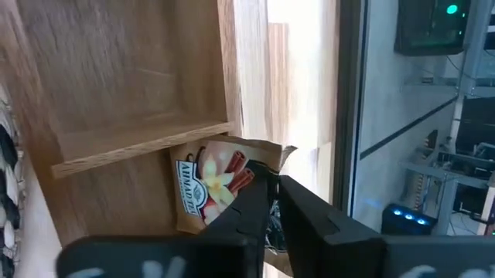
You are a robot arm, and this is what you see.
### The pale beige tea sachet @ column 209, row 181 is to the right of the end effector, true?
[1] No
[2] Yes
1

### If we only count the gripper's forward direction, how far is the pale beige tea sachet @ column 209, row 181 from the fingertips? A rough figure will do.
10 millimeters

